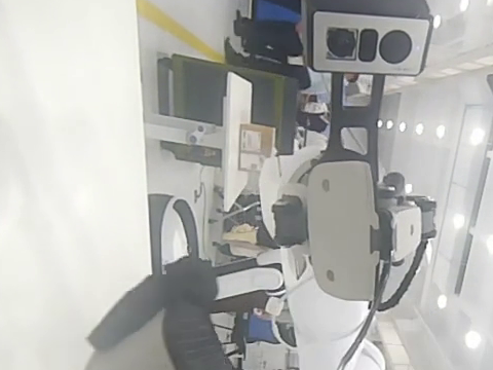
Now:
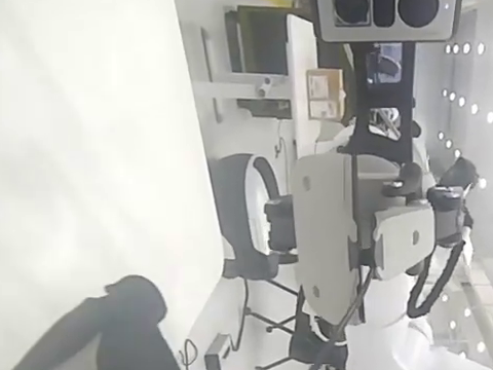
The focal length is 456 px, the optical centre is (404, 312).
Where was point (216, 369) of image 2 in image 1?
out of view
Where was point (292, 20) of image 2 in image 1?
[231, 76]
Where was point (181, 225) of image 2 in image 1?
[117, 259]
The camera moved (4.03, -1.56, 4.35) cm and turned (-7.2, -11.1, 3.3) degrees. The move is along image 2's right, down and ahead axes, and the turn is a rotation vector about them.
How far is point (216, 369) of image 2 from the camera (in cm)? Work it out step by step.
In image 1: out of view, so can't triangulate
Depth by eye ≈ 271.5 cm
